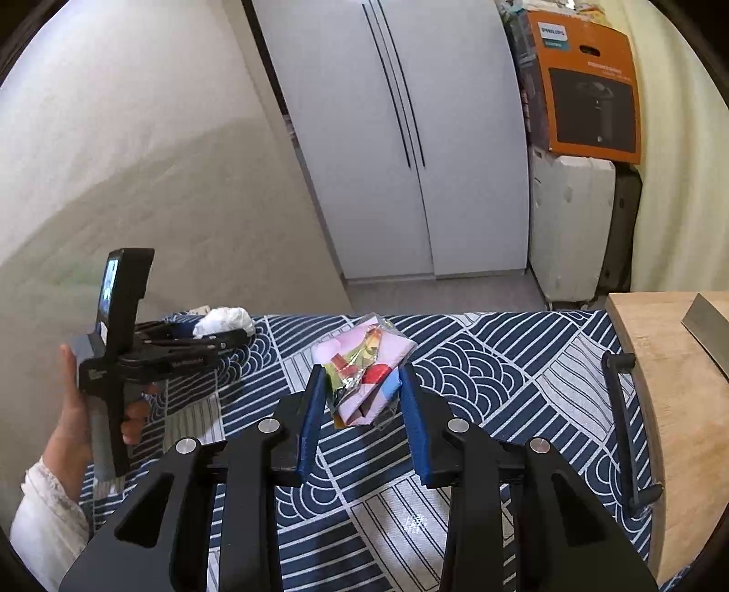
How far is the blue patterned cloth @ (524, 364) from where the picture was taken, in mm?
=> Around 184 millimetres
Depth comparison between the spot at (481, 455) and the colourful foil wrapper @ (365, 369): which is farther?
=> The colourful foil wrapper @ (365, 369)
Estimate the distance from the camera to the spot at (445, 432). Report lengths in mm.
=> Around 74 millimetres
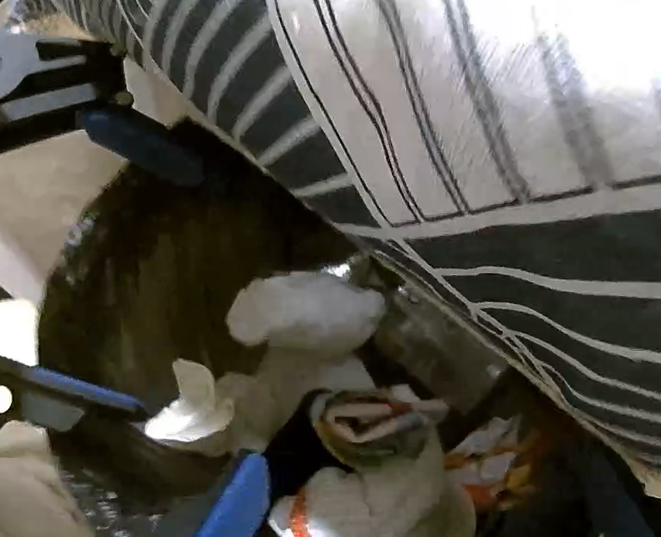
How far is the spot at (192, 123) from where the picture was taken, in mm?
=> Around 176 millimetres
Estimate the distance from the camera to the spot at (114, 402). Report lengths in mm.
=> Around 122 millimetres
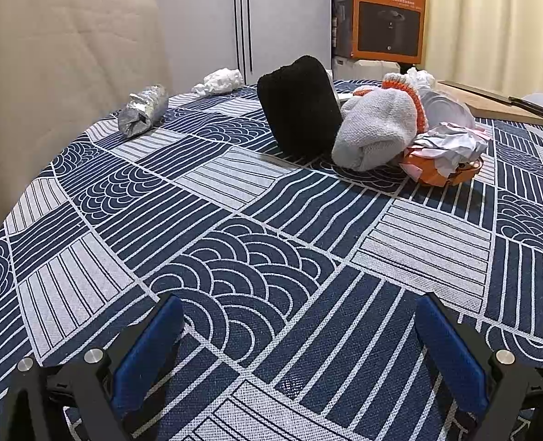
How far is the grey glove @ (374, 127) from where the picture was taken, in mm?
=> Around 166 millimetres
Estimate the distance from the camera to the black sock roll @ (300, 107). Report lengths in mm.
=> Around 204 millimetres
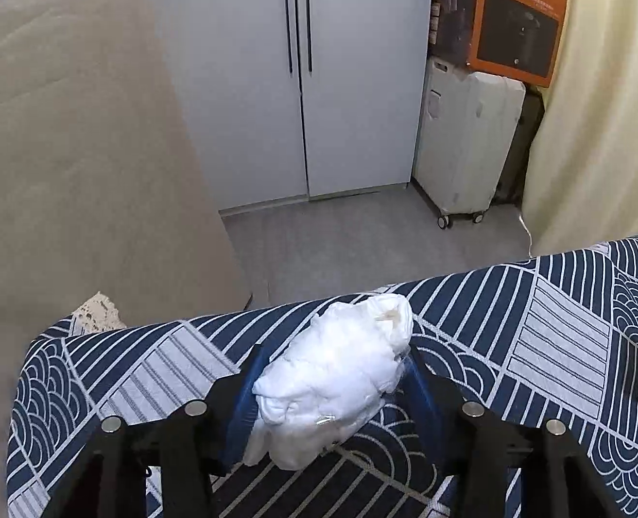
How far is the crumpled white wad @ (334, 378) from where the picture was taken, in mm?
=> Around 85 millimetres
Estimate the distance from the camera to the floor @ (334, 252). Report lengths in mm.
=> Around 1229 millimetres
